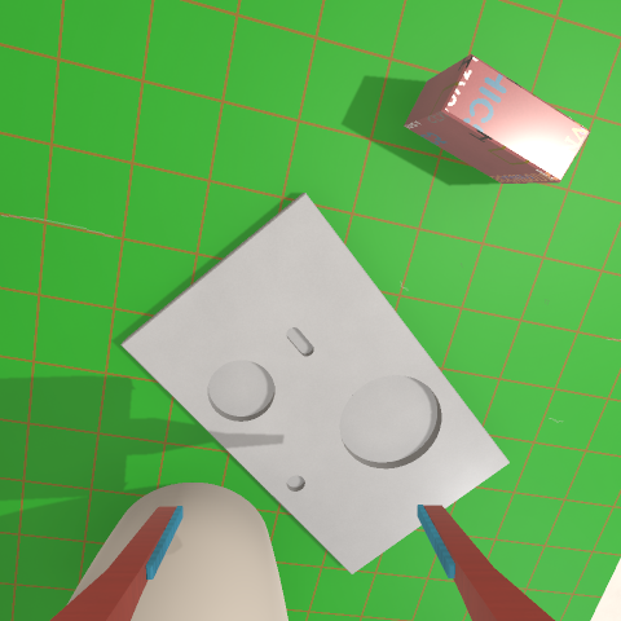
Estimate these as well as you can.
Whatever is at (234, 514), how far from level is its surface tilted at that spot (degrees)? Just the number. 81
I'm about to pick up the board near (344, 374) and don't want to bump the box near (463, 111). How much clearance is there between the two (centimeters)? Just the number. 5
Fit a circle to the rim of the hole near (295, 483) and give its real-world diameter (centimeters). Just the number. 1
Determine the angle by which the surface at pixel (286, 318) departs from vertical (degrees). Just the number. 90
